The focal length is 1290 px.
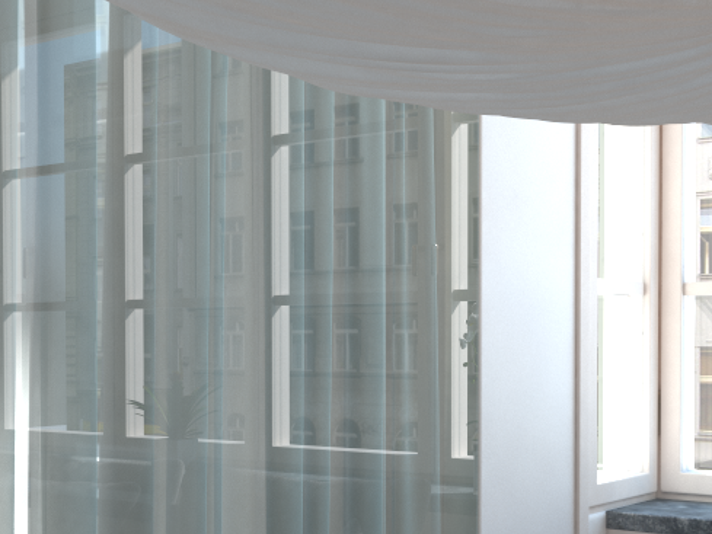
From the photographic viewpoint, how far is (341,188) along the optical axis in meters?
2.35

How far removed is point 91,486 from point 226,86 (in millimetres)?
689

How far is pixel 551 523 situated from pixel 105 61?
1639mm

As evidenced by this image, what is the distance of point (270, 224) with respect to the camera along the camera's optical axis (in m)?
2.17

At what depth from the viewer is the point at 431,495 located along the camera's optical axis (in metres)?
2.56

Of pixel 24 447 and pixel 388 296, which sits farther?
pixel 388 296

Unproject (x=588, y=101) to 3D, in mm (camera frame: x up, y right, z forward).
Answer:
(142, 200, 1146)

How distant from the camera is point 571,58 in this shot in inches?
38.7

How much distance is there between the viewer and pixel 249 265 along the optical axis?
2.13m

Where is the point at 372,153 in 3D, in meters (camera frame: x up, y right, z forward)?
(0.21, 0.03, 2.43)

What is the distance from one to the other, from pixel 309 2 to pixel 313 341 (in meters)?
1.42

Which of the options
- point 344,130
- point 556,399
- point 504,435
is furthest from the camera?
point 556,399

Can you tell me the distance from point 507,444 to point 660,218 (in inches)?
39.5

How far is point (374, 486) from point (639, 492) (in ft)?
4.01

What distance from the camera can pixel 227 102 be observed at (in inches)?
82.5

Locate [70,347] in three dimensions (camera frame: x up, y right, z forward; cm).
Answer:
(-11, -40, 179)

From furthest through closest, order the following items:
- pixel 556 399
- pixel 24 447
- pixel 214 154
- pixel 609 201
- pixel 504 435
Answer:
pixel 609 201 > pixel 556 399 > pixel 504 435 > pixel 214 154 > pixel 24 447

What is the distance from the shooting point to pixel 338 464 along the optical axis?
2310 mm

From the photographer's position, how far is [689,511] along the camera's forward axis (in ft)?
10.6

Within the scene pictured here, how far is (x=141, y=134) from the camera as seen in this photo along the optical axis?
6.33ft

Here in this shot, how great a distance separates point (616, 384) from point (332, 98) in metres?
34.5

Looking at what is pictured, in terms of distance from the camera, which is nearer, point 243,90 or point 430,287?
point 243,90
